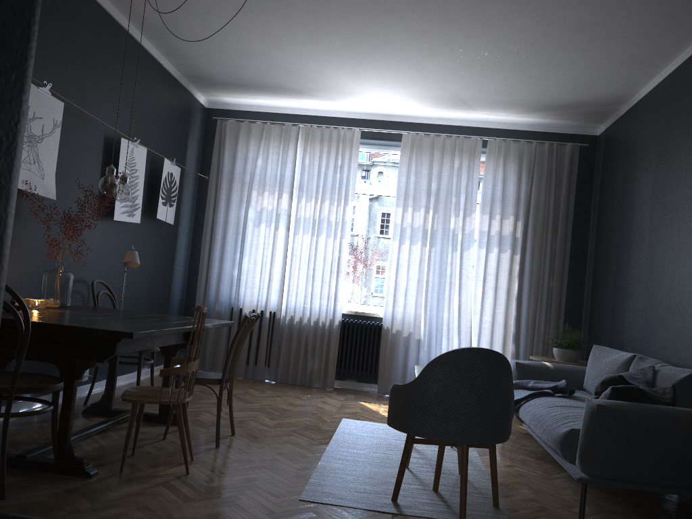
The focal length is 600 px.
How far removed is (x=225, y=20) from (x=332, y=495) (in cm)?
356

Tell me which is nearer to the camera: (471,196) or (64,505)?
(64,505)

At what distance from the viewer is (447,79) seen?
5.35 metres

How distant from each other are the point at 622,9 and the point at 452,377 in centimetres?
274

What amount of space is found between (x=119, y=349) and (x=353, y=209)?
4.01 metres

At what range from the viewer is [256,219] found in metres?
6.46

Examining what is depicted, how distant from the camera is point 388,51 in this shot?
486cm

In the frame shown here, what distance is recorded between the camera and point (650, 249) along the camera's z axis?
4671 millimetres

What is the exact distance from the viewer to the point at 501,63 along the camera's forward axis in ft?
16.0

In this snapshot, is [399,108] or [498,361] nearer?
[498,361]

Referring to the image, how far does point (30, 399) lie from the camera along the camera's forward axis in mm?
2902

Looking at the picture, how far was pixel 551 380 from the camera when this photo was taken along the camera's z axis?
16.1ft

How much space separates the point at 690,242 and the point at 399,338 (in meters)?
2.99

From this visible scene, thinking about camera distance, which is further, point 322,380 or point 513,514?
point 322,380

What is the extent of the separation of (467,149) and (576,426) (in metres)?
3.68

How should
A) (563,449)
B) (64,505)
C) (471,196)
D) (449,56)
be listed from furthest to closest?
1. (471,196)
2. (449,56)
3. (563,449)
4. (64,505)

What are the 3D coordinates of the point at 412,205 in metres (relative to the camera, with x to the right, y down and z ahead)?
(0.70, -0.67, 6.32)

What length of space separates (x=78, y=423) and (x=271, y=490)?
1.63m

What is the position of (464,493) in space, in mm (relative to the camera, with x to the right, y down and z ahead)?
(552, 1045, 2787)

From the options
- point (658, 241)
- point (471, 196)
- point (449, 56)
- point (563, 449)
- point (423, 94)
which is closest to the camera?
point (563, 449)

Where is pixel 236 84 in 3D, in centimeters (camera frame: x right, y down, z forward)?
(-110, -186, 606)

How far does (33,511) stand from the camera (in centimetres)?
240

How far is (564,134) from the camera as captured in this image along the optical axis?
6.37 metres
